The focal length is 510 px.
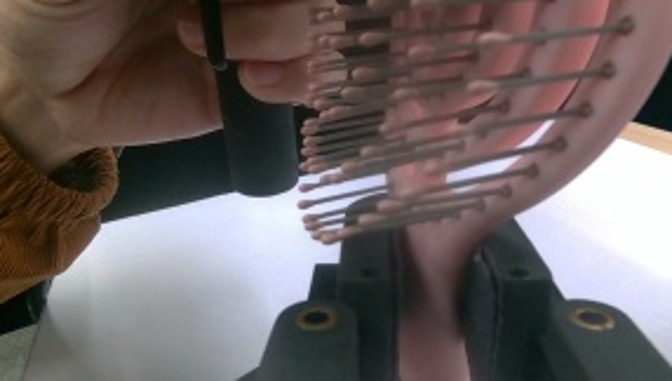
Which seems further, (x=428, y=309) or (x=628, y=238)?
(x=628, y=238)

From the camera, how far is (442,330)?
0.086 metres

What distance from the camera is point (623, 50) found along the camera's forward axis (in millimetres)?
62

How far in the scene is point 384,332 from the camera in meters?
0.075

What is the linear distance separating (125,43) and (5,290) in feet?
0.451

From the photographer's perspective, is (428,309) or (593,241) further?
(593,241)

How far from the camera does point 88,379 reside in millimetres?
285

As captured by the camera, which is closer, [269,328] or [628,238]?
[269,328]

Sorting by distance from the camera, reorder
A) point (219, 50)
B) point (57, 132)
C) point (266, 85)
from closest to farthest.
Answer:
point (219, 50), point (266, 85), point (57, 132)

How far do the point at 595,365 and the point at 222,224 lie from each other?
0.403 meters

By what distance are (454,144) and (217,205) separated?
42.3 centimetres

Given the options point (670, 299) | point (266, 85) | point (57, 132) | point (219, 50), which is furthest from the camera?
point (670, 299)

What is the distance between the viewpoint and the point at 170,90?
0.187 meters

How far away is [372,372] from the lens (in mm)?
76

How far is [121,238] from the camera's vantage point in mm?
446

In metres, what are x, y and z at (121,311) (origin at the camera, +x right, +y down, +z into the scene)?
(-0.140, 0.079, 0.342)

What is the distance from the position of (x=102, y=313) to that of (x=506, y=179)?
333mm

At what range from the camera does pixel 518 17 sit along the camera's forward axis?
0.066 m

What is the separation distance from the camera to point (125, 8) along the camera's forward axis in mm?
163

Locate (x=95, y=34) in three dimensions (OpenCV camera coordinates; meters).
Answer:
(-0.073, -0.048, 0.163)

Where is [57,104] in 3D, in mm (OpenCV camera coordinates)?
(-96, -30, 186)

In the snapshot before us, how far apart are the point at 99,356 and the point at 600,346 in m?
0.306
